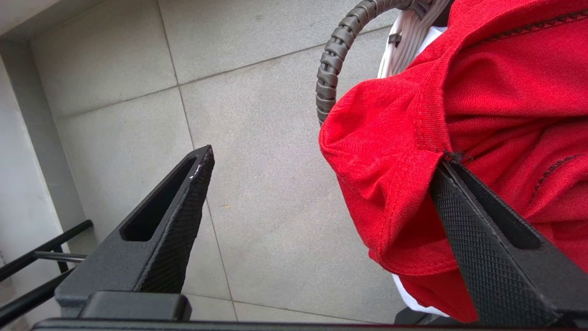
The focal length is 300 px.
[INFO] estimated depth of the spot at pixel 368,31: 52.8 centimeters.
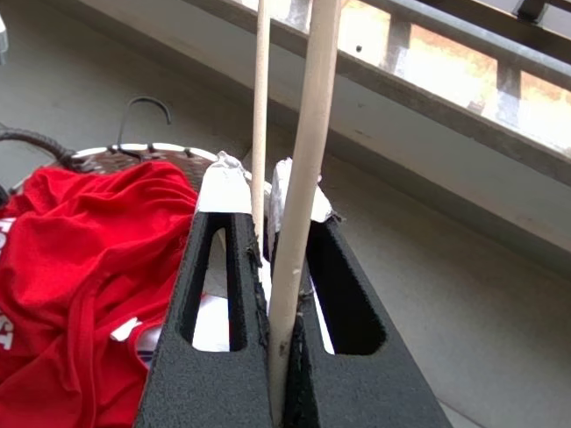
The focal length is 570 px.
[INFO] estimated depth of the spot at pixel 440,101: 60.9 centimeters.
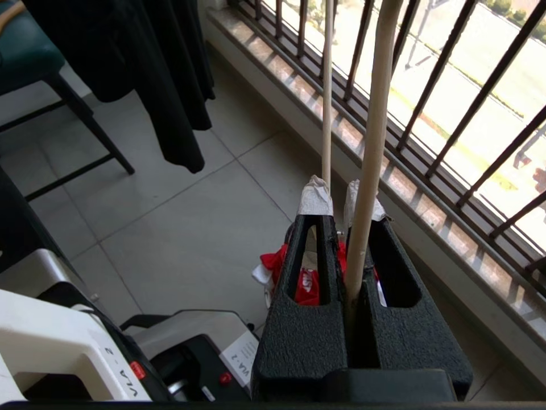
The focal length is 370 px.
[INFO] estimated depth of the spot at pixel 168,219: 141.7 centimeters.
